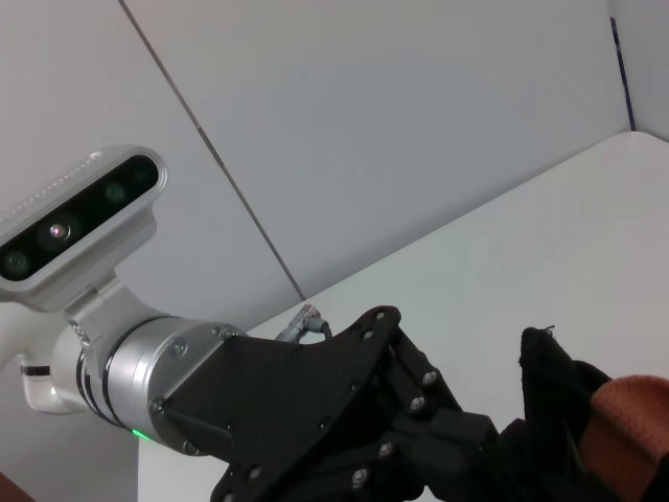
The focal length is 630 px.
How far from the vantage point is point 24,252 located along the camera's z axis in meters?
0.232

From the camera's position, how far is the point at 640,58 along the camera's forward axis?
639mm

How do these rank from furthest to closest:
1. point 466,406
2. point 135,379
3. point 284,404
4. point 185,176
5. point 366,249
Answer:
point 366,249
point 185,176
point 466,406
point 135,379
point 284,404

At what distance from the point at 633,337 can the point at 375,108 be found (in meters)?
0.306

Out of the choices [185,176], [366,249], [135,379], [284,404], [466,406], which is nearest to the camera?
[284,404]

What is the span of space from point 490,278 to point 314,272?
191 mm

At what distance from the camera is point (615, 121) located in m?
0.696

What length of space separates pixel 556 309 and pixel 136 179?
0.388 m

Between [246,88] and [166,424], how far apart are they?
0.390m

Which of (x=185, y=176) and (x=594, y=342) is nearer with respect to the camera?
(x=594, y=342)

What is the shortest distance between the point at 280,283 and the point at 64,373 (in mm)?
369

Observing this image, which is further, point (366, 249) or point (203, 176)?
point (366, 249)

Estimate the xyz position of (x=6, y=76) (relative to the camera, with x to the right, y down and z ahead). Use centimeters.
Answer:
(-26.9, -14.1, 51.3)

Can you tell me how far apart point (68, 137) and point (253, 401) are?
430mm

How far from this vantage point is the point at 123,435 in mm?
717

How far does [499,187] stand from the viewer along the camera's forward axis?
0.697 meters

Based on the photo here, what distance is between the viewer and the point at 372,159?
2.089ft

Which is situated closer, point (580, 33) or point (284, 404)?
point (284, 404)

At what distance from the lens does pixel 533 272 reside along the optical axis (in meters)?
0.575

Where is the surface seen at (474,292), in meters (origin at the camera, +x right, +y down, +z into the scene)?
(0.122, 0.037, 0.586)

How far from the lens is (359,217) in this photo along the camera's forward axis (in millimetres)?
664

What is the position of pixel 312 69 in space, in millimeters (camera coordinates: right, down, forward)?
(-27, -166, 577)

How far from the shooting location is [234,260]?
646 millimetres
